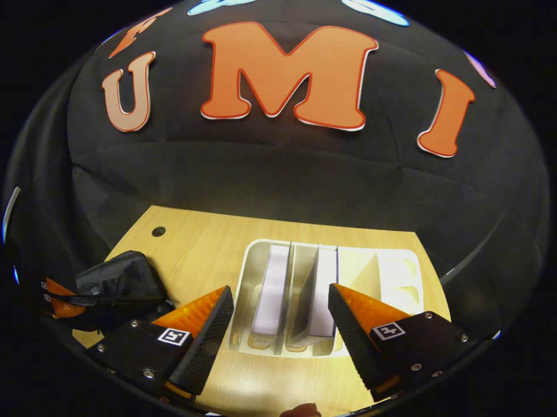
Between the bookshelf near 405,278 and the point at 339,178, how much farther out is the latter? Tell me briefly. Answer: Something like 0.176 m.
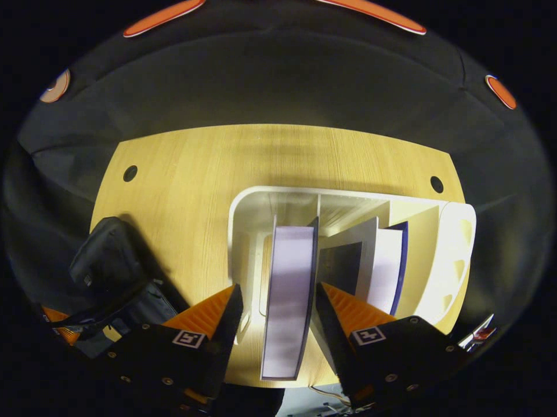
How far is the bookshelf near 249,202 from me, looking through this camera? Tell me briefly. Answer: Maybe 0.200 m.
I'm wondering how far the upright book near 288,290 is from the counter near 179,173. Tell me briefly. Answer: Close to 0.405 m.
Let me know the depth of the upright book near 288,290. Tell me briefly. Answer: Depth: 0.108 m.
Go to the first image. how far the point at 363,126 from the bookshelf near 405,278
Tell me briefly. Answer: Somewhere around 0.362 m.
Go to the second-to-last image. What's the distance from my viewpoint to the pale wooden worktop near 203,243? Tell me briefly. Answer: Estimated at 0.549 m.
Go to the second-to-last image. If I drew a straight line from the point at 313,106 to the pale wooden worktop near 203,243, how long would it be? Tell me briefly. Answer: I'd say 0.529 m.
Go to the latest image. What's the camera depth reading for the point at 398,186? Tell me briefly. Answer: It's 0.403 m away.
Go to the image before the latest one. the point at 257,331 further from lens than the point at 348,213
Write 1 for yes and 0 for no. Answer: 0
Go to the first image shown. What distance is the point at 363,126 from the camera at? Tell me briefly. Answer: Depth: 0.334 m.
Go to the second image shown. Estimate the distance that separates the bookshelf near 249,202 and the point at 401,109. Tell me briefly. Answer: Somewhere around 0.373 m.
